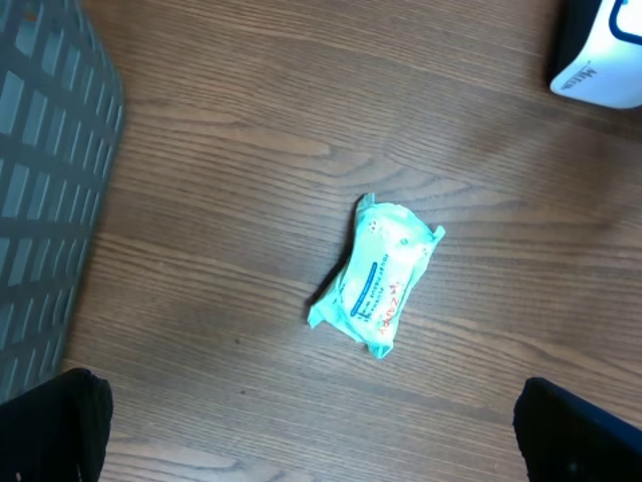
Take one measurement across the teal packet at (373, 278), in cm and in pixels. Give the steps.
Actual span: about 11.7 cm
Opposite edges: (348, 334), (406, 207)
Apparent span = sqrt((406 - 348)^2 + (334 - 207)^2) = 140 px
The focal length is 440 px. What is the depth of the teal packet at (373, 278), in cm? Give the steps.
Depth = focal length * actual span / apparent span = 440 * 11.7 / 140 = 36.8 cm
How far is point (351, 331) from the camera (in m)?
0.36
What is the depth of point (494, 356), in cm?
39.2
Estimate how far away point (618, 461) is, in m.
0.07
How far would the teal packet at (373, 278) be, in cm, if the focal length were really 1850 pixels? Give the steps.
Depth = focal length * actual span / apparent span = 1850 * 11.7 / 140 = 154.6 cm
